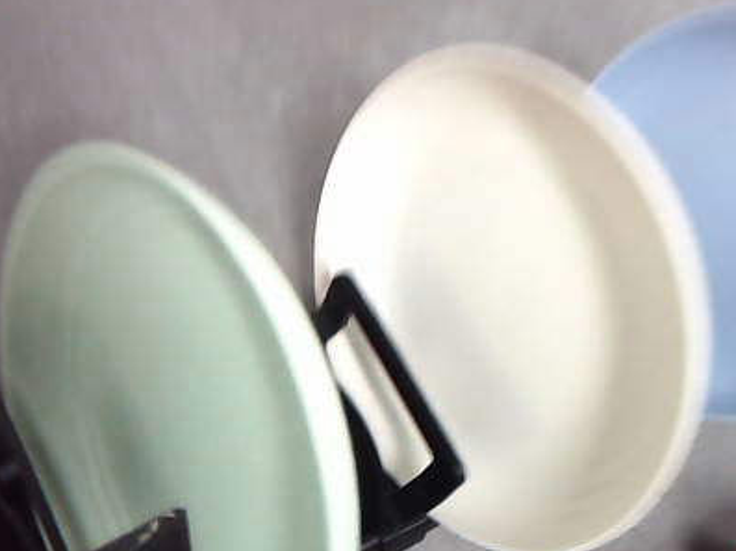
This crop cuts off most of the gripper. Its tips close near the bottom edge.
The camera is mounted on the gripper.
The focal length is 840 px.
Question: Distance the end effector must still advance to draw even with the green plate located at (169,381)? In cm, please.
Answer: 15.5 cm

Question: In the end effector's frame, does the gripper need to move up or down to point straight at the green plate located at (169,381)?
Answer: down

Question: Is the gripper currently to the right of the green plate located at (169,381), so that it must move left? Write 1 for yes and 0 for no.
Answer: 1

